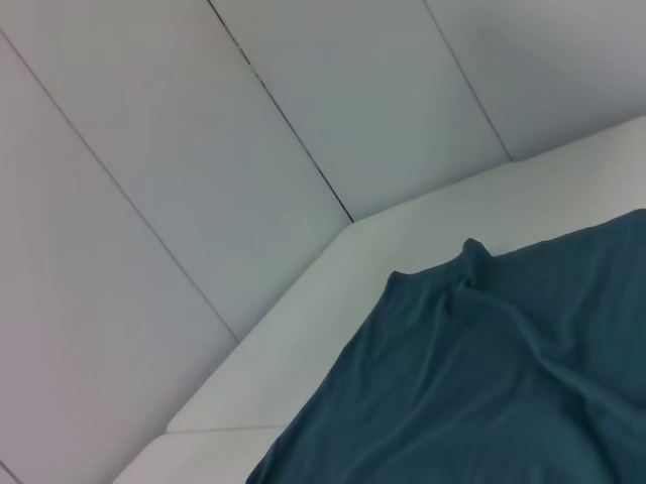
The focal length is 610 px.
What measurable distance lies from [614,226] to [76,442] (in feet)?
2.496

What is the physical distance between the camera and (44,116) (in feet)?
2.993

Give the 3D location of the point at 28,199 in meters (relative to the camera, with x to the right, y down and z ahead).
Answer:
(-0.429, -0.065, 0.883)

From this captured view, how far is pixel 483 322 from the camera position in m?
0.629

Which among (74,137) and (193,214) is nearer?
(74,137)

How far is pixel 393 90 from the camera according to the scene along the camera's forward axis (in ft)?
3.497

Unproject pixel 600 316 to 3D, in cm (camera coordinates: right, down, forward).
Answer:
(23.4, 6.2, 53.1)

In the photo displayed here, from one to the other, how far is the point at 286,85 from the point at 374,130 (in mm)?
198

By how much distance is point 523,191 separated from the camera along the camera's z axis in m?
0.885

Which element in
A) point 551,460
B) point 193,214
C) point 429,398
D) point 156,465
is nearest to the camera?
point 551,460

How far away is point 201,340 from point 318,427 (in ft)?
1.447

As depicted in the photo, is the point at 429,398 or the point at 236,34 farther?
the point at 236,34

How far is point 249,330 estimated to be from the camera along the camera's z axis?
1.105m

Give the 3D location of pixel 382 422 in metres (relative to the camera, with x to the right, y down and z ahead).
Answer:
(0.051, 0.171, 0.586)

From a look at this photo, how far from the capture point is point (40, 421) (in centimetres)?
85.6

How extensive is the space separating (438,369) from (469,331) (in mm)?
57

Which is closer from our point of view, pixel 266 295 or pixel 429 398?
pixel 429 398

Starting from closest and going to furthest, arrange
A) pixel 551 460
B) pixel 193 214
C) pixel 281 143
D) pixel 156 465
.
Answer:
pixel 551 460 → pixel 156 465 → pixel 193 214 → pixel 281 143

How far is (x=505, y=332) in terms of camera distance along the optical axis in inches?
23.37

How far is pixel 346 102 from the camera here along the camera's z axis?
113.2 centimetres

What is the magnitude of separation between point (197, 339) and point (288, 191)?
349mm

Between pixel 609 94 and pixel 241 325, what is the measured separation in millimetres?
696

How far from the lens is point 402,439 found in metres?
0.545
